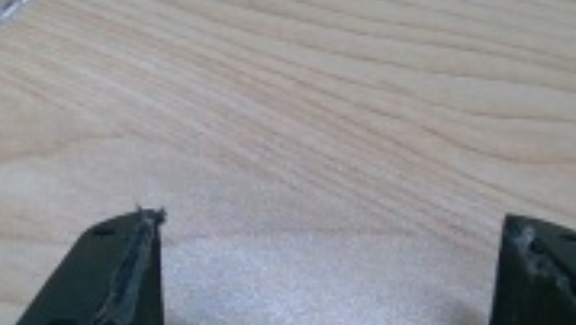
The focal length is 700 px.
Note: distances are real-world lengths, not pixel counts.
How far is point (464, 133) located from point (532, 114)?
1.4 cm

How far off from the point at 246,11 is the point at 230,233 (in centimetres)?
5.3

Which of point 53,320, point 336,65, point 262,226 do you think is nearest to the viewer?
point 53,320

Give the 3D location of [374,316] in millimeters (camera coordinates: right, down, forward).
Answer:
(14, 25, 110)

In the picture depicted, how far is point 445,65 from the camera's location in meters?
0.142

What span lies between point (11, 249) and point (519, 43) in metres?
0.105

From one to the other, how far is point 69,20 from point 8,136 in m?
0.031

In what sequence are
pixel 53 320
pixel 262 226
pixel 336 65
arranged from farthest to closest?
pixel 336 65 → pixel 262 226 → pixel 53 320

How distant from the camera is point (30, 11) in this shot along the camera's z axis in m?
0.148

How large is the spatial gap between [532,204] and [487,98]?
0.024 meters

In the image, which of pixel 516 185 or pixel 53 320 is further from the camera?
pixel 516 185

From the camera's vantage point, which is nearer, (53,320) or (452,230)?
(53,320)

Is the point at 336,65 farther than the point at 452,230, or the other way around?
the point at 336,65

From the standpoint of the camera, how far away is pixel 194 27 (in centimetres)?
14.6

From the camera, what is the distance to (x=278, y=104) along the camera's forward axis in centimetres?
13.5

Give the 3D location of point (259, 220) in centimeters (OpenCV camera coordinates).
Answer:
(-0.5, 1.0, 12.0)

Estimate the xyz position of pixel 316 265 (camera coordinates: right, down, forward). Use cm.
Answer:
(0.5, 1.7, 11.5)

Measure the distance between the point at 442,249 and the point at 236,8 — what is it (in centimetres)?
6.8

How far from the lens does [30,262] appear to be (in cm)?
11.4

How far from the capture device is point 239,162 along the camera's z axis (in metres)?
0.127

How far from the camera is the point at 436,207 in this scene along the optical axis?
0.401 feet

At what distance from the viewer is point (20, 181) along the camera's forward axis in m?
0.123

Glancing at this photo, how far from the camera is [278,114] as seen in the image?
13.3 centimetres
